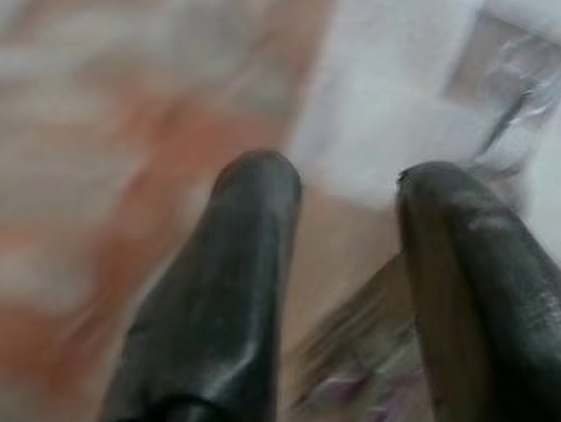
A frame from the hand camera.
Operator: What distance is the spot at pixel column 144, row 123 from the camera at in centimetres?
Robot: about 11.9 cm
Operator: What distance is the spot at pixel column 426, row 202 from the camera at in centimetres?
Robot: about 8.4 cm
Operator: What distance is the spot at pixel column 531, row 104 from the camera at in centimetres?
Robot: about 14.0 cm
